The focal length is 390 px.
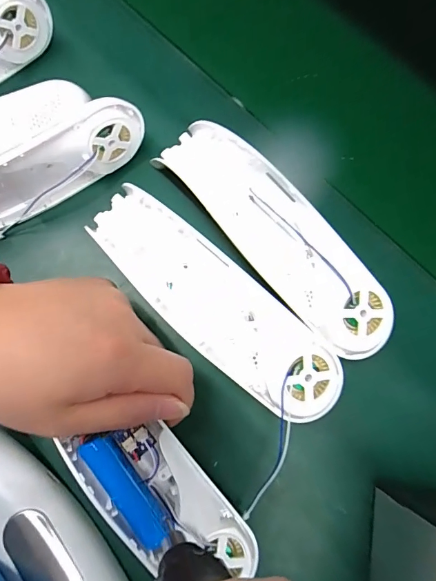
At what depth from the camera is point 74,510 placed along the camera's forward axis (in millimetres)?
237

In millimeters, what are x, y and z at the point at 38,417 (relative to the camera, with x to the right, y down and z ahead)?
(-80, 57, 176)

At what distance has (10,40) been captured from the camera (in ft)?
0.960

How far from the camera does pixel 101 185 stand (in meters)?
0.296

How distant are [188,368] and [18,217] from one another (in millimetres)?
176

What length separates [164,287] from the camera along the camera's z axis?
0.243 meters

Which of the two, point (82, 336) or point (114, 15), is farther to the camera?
point (114, 15)

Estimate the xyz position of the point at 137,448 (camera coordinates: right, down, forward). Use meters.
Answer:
(-0.043, 0.085, 0.211)

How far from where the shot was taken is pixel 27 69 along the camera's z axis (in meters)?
0.319

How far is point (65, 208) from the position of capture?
293 mm

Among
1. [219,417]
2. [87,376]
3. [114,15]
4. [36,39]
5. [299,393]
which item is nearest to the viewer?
[87,376]

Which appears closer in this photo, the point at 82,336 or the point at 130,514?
the point at 82,336

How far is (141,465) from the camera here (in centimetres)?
21.2

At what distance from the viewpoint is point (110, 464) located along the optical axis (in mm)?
209

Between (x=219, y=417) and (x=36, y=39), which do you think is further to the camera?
(x=36, y=39)

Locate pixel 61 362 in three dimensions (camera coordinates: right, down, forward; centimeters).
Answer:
(-7.1, 3.3, 17.8)

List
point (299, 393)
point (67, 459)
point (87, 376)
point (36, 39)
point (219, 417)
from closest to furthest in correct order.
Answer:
point (87, 376) → point (67, 459) → point (299, 393) → point (219, 417) → point (36, 39)

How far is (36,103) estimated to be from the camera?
0.281 meters

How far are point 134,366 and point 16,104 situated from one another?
0.222m

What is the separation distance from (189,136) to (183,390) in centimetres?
18.1

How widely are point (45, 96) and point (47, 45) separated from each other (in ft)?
0.220

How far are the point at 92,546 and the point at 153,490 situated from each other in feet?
0.194
